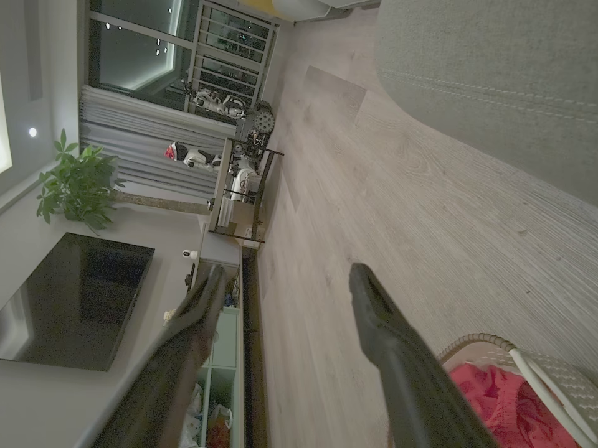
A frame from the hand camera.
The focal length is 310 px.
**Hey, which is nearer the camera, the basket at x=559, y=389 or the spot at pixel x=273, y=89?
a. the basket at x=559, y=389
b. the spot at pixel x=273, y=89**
a. the basket at x=559, y=389

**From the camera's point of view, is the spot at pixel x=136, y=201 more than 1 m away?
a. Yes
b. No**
a. Yes

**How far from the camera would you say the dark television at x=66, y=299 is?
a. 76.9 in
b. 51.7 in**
a. 76.9 in

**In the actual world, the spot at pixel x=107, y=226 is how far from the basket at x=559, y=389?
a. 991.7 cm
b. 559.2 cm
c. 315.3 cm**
c. 315.3 cm

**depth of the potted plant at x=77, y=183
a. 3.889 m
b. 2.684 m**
b. 2.684 m

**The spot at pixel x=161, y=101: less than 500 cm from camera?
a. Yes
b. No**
a. Yes

